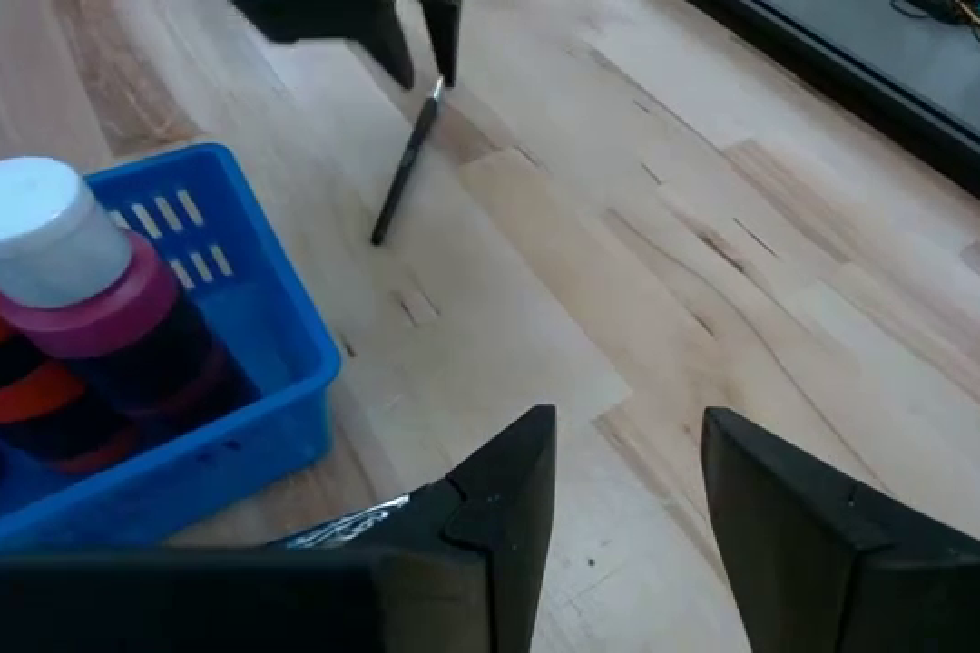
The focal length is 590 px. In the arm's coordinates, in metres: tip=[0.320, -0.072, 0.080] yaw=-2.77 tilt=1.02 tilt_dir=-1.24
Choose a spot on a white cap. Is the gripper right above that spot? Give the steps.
White cap: pixel (60, 245)
Where the gripper would land: (591, 575)
Error right in the picture ≈ -0.121 m
Error up in the picture ≈ 0.039 m
Picture right, in the arm's axes = (cos(yaw), sin(yaw)) = (cos(-2.77), sin(-2.77)) = (-0.932, -0.363)
Picture up, in the arm's axes = (-sin(yaw), cos(yaw)) = (0.363, -0.932)
Move = error right * picture right + error up * picture up = -0.121 * (-0.932, -0.363) + 0.039 * (0.363, -0.932) = (0.127, 0.008) m
Goal = tip + move = (0.320, -0.072) + (0.127, 0.008) = (0.447, -0.064) m
Length of the move = sqrt(0.127^2 + 0.008^2) = 0.127 m
Lined up (within 0.02 m)? 0.127 >= 0.02, so no
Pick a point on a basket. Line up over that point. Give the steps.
Basket: pixel (178, 196)
Where the gripper would land: (591, 575)
Error right in the picture ≈ -0.147 m
Error up in the picture ≈ 0.109 m
Picture right, in the arm's axes = (cos(yaw), sin(yaw)) = (cos(-2.77), sin(-2.77)) = (-0.932, -0.363)
Picture up, in the arm's axes = (-sin(yaw), cos(yaw)) = (0.363, -0.932)
Move = error right * picture right + error up * picture up = -0.147 * (-0.932, -0.363) + 0.109 * (0.363, -0.932) = (0.177, -0.048) m
Goal = tip + move = (0.320, -0.072) + (0.177, -0.048) = (0.497, -0.120) m
Length of the move = sqrt(0.177^2 + (-0.048)^2) = 0.183 m
Already lined up (within 0.02 m)? 0.183 >= 0.02, so no
